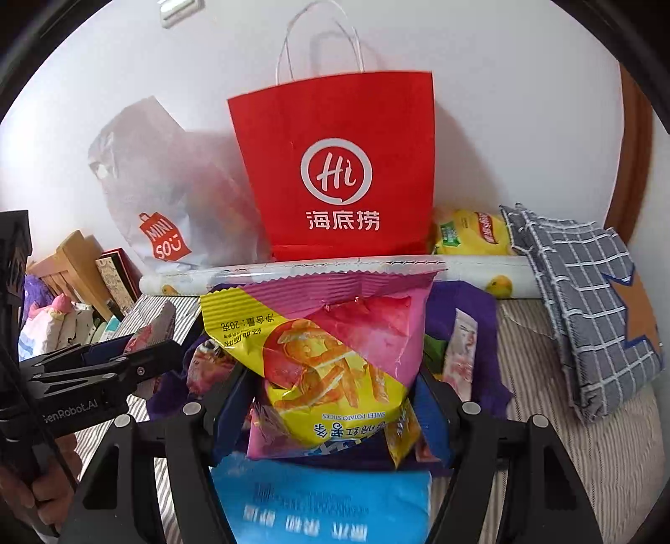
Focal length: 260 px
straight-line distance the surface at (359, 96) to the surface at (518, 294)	31 cm
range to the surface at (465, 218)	36 cm
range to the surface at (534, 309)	28 cm
